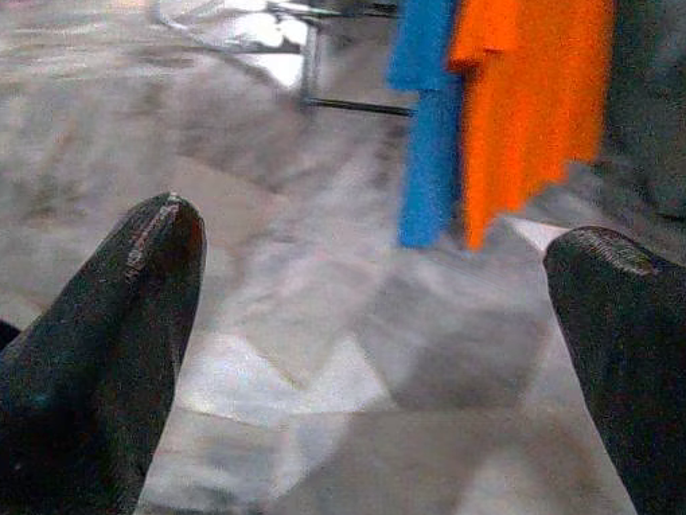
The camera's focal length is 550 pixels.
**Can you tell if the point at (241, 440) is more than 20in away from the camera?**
yes

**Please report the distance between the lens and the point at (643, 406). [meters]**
In camera coordinates, the point at (643, 406) has a depth of 0.075m.

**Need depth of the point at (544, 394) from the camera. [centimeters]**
Looking through the camera, the point at (544, 394) is about 87.7cm away.

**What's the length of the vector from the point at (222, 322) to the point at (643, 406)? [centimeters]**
The vector from the point at (222, 322) to the point at (643, 406) has a length of 92.0cm.

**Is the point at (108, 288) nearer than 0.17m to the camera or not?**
yes

